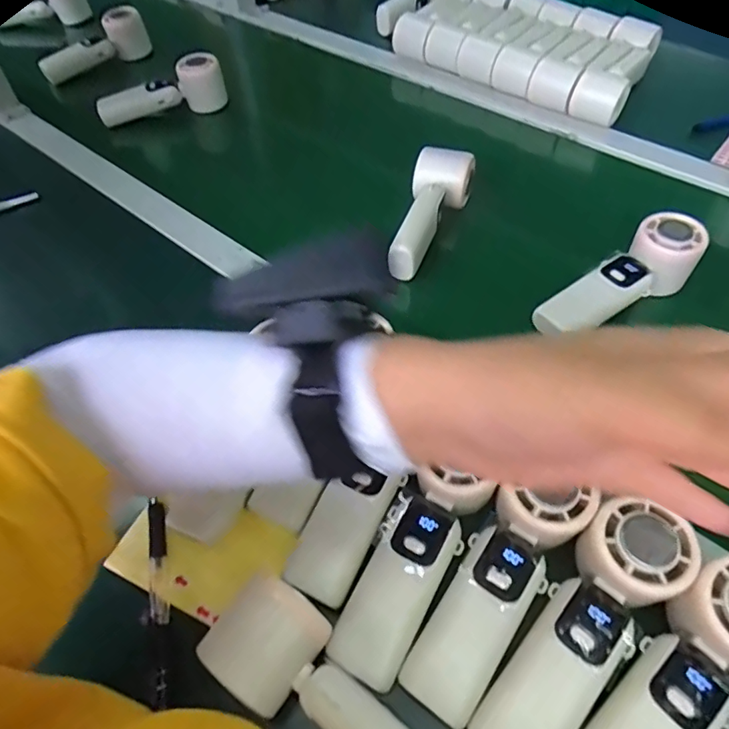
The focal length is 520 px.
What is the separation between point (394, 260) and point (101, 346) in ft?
0.922

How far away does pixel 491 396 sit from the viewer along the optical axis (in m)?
0.189

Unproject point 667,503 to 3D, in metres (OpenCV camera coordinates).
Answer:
(0.123, 0.056, 0.210)

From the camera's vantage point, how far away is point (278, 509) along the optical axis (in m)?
0.345

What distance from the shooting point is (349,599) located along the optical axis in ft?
1.018

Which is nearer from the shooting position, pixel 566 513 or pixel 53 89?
pixel 566 513

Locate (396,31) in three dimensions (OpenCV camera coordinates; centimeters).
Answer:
(4.6, -47.4, 73.7)

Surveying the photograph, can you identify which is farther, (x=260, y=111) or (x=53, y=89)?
(x=260, y=111)

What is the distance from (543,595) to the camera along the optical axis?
0.304 metres

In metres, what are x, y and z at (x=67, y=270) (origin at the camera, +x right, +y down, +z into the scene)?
(-0.488, -0.155, 0.852)

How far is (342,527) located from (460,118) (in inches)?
25.50

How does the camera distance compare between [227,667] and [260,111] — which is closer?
[227,667]

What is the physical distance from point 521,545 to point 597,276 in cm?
25.4

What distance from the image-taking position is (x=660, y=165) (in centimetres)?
61.9

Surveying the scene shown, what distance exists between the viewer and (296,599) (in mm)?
286

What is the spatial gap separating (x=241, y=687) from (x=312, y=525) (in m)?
0.097

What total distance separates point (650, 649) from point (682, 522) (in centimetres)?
7.1

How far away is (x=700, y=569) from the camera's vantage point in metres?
0.282

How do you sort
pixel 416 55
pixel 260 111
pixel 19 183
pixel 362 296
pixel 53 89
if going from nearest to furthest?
pixel 362 296 → pixel 19 183 → pixel 53 89 → pixel 416 55 → pixel 260 111

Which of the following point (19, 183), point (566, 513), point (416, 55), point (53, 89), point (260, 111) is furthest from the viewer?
point (260, 111)

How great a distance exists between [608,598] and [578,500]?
0.176 feet

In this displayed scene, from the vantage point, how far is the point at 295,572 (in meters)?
0.322

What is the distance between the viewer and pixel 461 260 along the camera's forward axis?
870mm
